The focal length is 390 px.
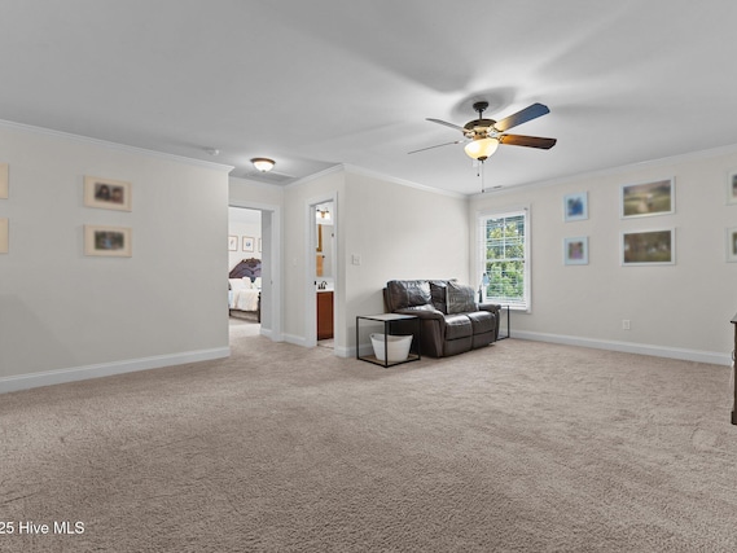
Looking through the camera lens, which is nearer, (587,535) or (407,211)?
(587,535)

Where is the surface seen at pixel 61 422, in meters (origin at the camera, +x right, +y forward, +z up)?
(-2.18, 2.83, -1.04)

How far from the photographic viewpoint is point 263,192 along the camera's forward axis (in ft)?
19.5

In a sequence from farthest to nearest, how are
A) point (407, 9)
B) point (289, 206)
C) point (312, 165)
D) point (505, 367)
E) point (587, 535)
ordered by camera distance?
point (289, 206)
point (312, 165)
point (505, 367)
point (407, 9)
point (587, 535)

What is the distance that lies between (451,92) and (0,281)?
427cm

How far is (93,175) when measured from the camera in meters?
4.10

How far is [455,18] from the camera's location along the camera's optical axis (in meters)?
2.16

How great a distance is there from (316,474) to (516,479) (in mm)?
1023

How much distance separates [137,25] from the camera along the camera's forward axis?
2.24 metres

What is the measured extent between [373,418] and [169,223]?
337cm

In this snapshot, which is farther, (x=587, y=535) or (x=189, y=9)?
(x=189, y=9)

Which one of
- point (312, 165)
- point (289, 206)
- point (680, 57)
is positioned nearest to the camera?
point (680, 57)

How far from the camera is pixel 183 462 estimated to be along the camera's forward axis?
2.20 metres

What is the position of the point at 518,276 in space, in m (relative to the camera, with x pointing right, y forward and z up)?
(2.46, 6.25, 0.00)

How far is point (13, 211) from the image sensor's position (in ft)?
12.1

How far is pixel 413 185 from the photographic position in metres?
5.90

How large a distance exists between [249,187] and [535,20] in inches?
178

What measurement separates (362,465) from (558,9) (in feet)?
8.85

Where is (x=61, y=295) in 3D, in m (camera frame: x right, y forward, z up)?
(-3.00, 3.91, -0.19)

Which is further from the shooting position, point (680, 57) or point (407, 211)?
point (407, 211)

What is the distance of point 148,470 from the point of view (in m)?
2.12

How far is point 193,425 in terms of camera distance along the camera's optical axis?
275 centimetres

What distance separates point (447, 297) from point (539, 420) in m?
2.75
